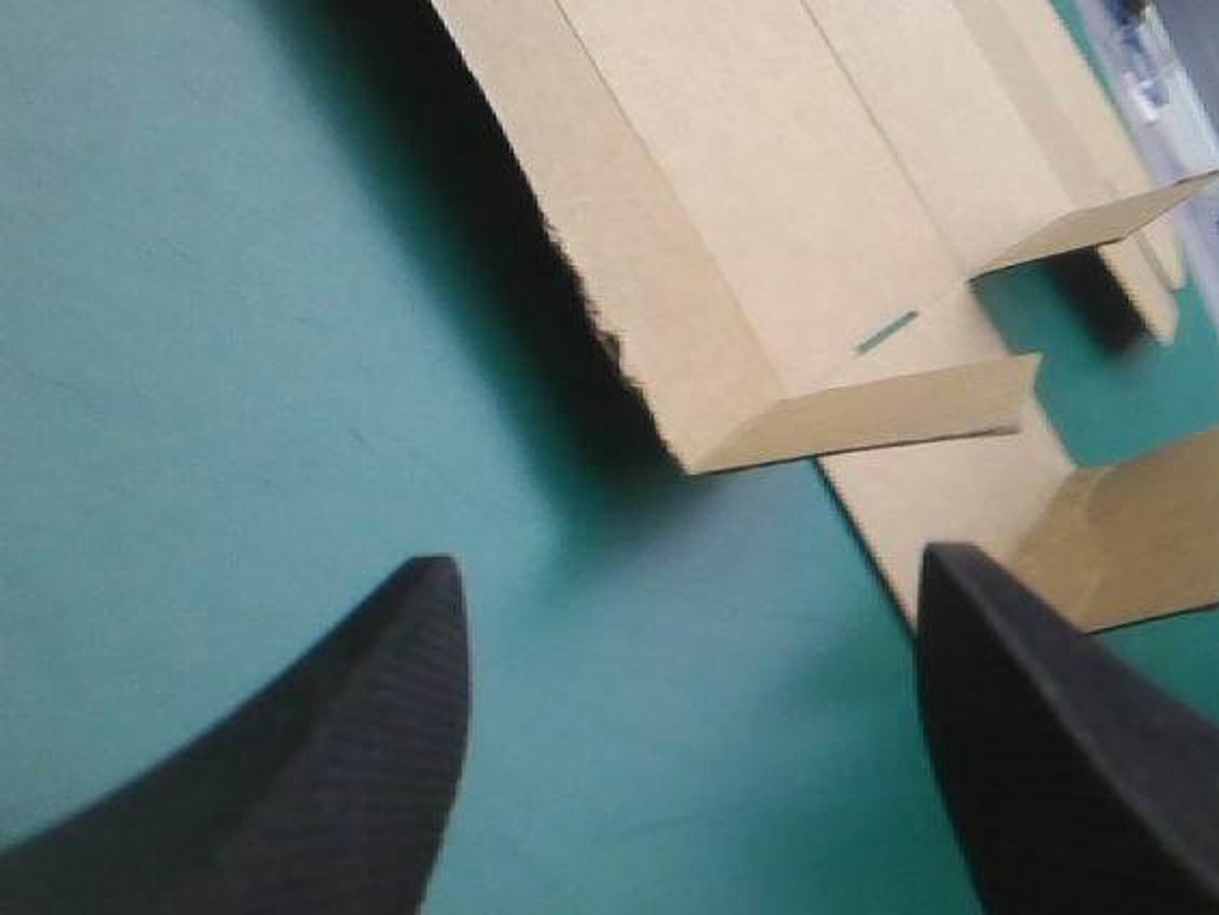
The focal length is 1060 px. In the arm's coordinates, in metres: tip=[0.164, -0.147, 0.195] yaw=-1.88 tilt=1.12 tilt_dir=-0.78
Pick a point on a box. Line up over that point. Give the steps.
Box: pixel (713, 160)
Spot straight below the gripper: (215, 802)
Error right in the image ≈ 0.119 m
Error up in the image ≈ 0.215 m
Image right, in the arm's axes = (cos(yaw), sin(yaw)) = (cos(-1.88), sin(-1.88)) = (-0.304, -0.953)
Image up, in the arm's axes = (-sin(yaw), cos(yaw)) = (0.953, -0.304)
Move = error right * image right + error up * image up = 0.119 * (-0.304, -0.953) + 0.215 * (0.953, -0.304) = (0.169, -0.179) m
Goal = tip + move = (0.164, -0.147) + (0.169, -0.179) = (0.333, -0.326) m
Distance to move = sqrt(0.169^2 + (-0.179)^2) = 0.246 m
Lined up before the move (within 0.02 m)? 0.246 >= 0.02, so no
